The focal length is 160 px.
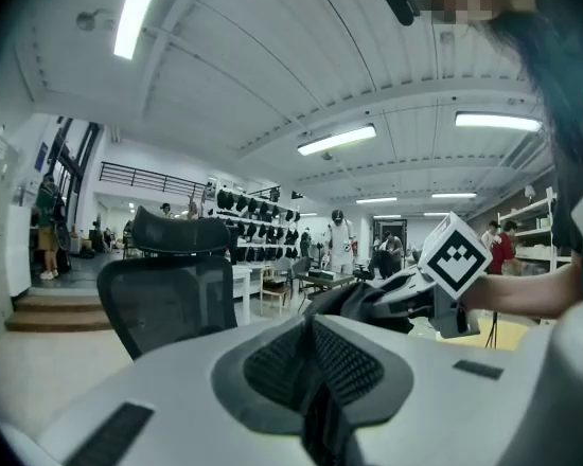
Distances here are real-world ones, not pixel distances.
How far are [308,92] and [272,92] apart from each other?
17.17 inches

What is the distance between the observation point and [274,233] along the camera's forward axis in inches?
124.82

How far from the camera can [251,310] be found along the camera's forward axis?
7.459 feet

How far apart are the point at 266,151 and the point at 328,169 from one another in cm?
148.8

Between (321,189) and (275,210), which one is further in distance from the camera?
(321,189)

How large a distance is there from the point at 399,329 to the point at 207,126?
3.213 metres

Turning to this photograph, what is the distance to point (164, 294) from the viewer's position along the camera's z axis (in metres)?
0.434

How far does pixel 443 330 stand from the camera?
0.133 metres

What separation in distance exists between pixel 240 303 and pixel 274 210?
5.987ft

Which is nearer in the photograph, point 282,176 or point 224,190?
point 224,190

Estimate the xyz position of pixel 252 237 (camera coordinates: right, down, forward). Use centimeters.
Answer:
(-71.9, 8.7, 294.3)

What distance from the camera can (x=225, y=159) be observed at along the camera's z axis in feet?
9.896

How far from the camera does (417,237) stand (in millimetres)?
4193

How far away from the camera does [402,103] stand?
4.540ft

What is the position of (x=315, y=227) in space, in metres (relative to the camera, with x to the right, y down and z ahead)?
(0.721, -0.180, 4.804)

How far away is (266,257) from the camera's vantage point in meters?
3.010

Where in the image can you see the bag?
[322, 415]

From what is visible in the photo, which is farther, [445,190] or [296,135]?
[445,190]
